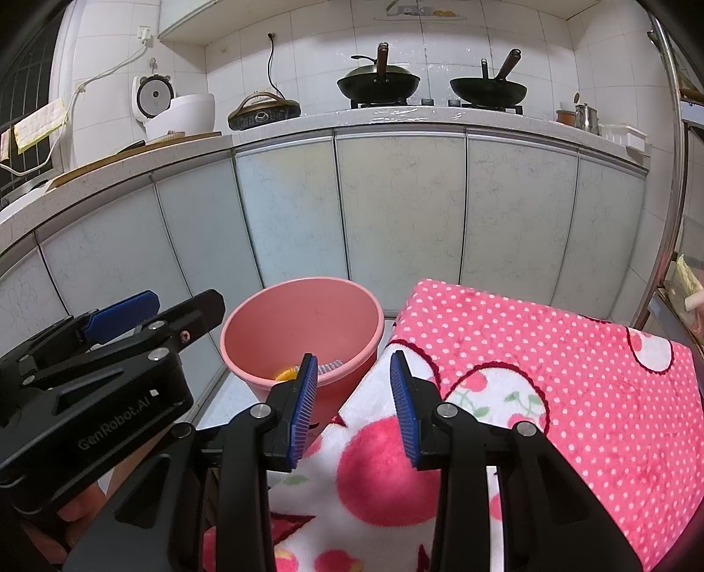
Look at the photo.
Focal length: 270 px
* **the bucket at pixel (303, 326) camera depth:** 0.472 metres.
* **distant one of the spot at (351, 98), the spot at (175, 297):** The spot at (351, 98).
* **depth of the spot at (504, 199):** 0.702 metres.
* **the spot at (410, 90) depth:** 0.800 metres.
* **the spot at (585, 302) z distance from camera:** 0.792 metres.
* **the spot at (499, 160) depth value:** 0.645 metres.
